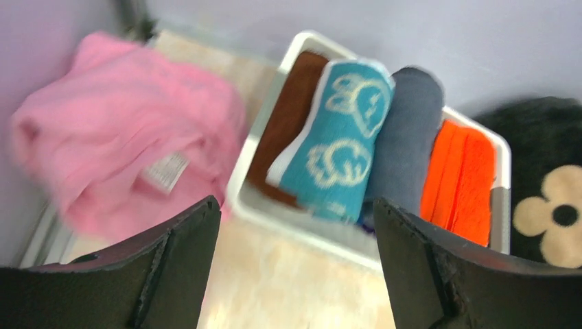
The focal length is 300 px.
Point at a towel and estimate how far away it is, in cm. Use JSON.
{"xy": [127, 131], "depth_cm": 23.1}
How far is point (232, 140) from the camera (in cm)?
29.1
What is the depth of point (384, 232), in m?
0.129
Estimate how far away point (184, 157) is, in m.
0.252
